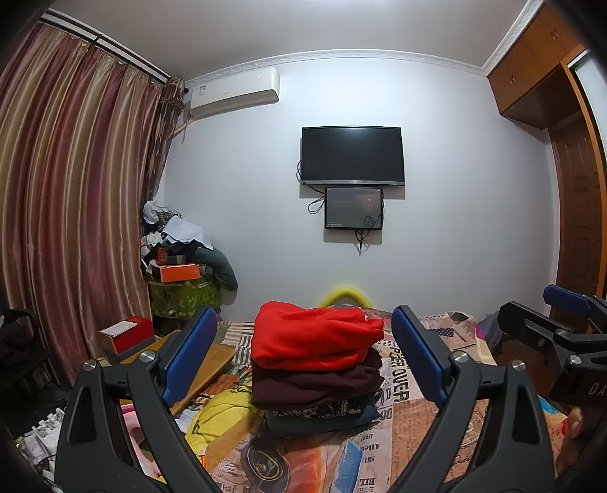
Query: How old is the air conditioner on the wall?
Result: The photo can't show its age.
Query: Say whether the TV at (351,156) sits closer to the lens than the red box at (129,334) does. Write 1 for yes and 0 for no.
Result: 0
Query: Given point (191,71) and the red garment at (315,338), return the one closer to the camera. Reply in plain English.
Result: Weighing point (191,71) against the red garment at (315,338) for camera distance, the nearer is the red garment at (315,338).
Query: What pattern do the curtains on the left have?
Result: Vertical stripes
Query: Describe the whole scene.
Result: A room with pale walls has striped curtains on the left, wooden cabinetry on the right, and an air conditioner and two dark screens on the wall. In front, a stack of folded clothes sits on a patterned cover printed with lettering, with black and blue gripper arms on either side. More clothes and boxes are piled near the curtains.
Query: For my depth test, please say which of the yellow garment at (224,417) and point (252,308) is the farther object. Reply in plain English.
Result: In terms of distance to the camera, between the yellow garment at (224,417) and point (252,308) the larger belongs to point (252,308).
